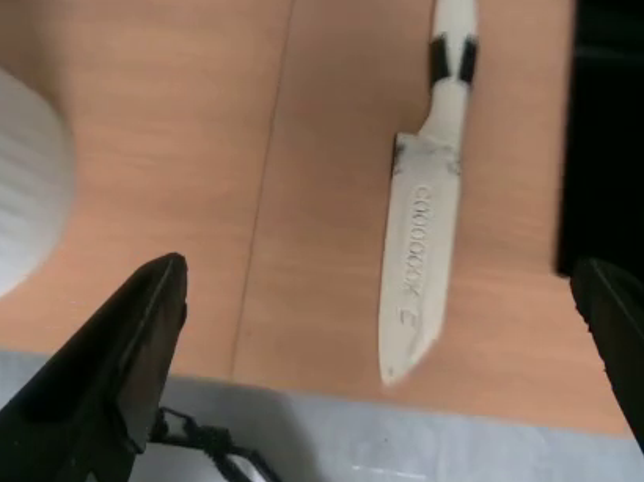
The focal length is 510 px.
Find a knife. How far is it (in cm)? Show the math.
Pixel: (426, 157)
Endpoints: (391, 187), (460, 196)
Apparent size = sqrt((460 - 391)**2 + (196 - 187)**2) = 70 px
Physical size ~ 4.5 cm
Distance from the camera = focal length * physical size / apparent size = 510 * 4.5 / 70 = 32.8 cm
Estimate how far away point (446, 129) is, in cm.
34.0
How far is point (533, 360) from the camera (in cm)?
33.0
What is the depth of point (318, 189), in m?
0.35
